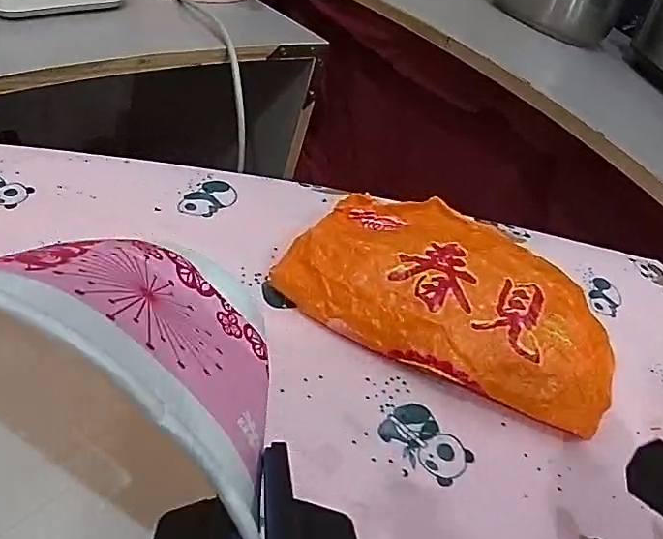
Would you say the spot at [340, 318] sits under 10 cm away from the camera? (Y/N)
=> N.
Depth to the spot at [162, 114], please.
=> 52.4 cm or so.
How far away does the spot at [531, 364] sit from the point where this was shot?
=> About 22.3 cm from the camera.
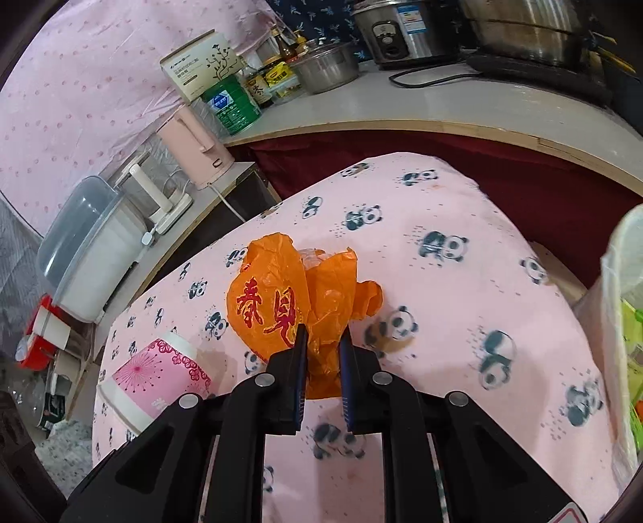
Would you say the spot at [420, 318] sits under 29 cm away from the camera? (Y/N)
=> Y.
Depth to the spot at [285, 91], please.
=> 61.6 cm or so.
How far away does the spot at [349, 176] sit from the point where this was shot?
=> About 27.3 cm from the camera.
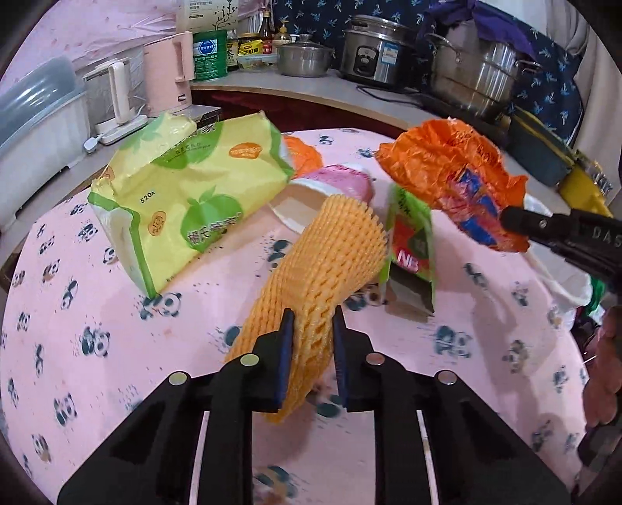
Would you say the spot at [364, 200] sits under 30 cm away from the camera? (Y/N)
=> Y.
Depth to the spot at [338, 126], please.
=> 47.7 cm or so.
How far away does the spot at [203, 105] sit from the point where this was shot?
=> About 55.2 cm from the camera.
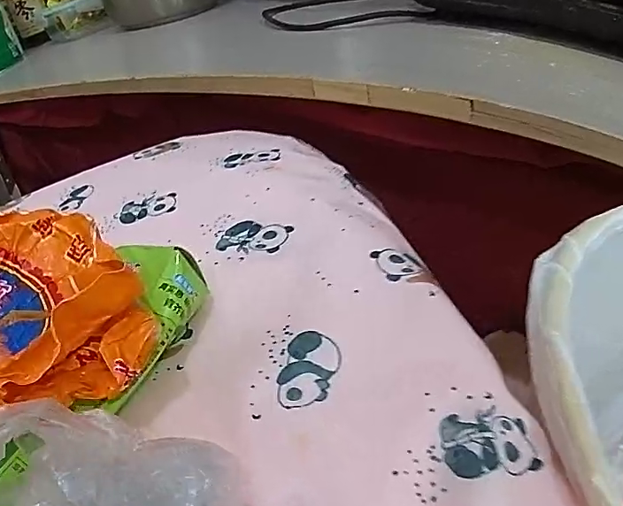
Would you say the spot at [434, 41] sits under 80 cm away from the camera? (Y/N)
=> Y.
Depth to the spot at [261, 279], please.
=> 23.7 cm or so.
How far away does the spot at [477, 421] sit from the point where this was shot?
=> About 16.4 cm from the camera.
